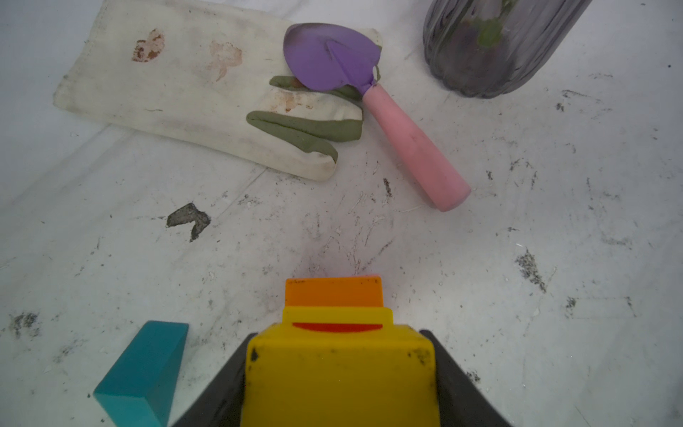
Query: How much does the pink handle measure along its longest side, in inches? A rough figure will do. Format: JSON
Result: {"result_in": 4}
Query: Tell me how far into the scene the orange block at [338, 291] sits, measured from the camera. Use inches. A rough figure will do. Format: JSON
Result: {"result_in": 6}
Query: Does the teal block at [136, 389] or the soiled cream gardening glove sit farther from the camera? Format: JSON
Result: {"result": "soiled cream gardening glove"}
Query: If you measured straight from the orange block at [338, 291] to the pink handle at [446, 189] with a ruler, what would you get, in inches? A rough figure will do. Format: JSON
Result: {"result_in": 4}
